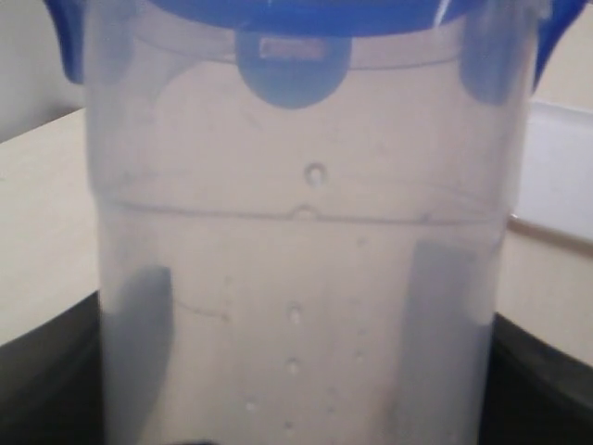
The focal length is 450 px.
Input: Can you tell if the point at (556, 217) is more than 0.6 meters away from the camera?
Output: no
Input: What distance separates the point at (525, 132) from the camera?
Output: 36.6 centimeters
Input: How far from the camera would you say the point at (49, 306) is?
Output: 22.3 centimeters
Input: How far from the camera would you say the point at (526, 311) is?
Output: 22.8 centimeters
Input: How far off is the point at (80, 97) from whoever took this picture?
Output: 40.0 centimeters
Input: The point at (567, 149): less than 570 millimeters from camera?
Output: yes
